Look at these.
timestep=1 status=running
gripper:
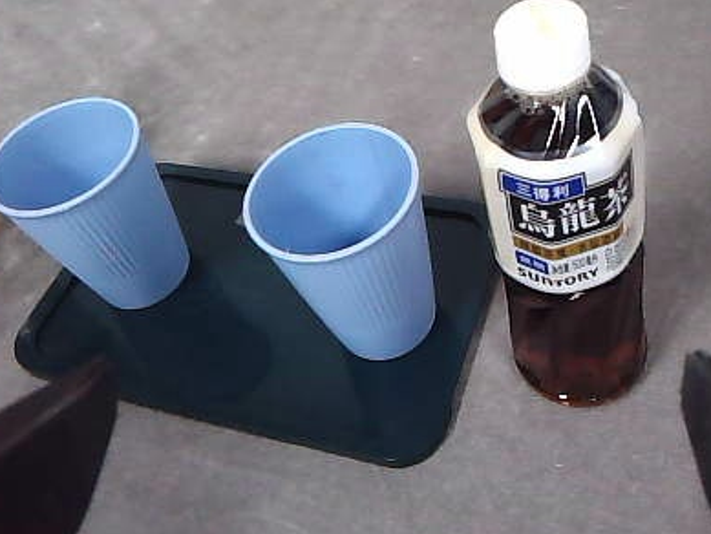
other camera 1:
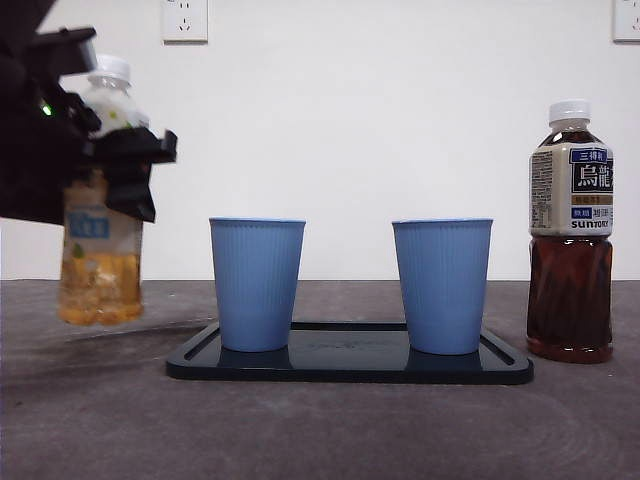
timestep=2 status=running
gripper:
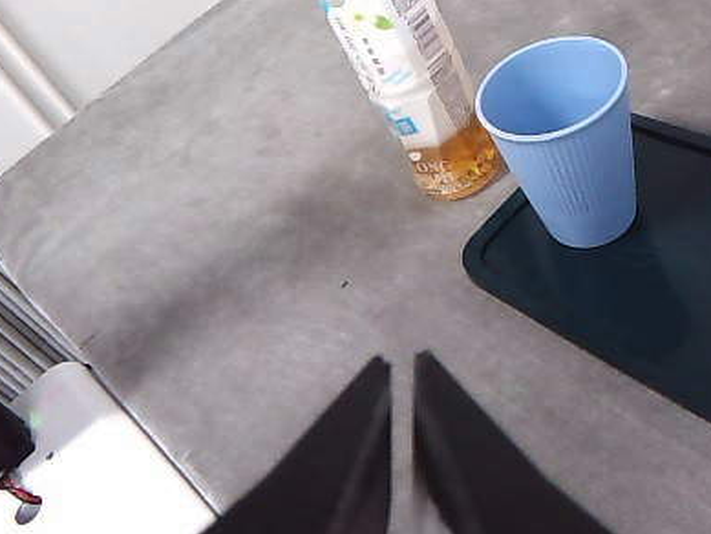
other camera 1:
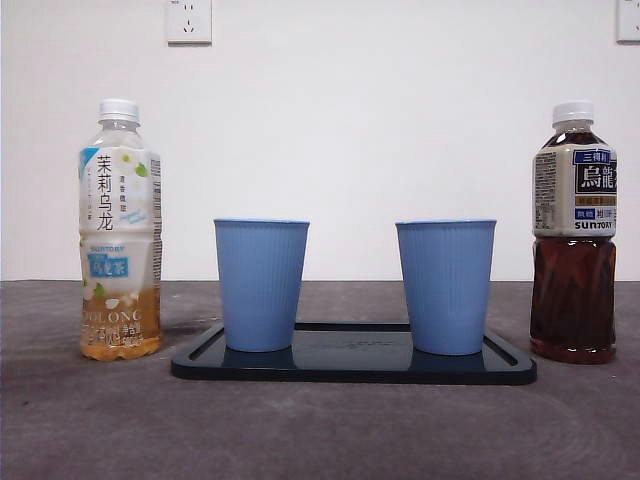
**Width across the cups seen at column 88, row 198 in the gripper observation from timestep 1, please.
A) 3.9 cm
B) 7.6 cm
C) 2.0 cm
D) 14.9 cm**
B)

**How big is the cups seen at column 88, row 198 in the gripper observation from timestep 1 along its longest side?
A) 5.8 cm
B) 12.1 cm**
B)

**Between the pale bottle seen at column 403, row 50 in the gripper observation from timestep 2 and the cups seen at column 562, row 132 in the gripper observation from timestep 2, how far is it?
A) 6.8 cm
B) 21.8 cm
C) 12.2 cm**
C)

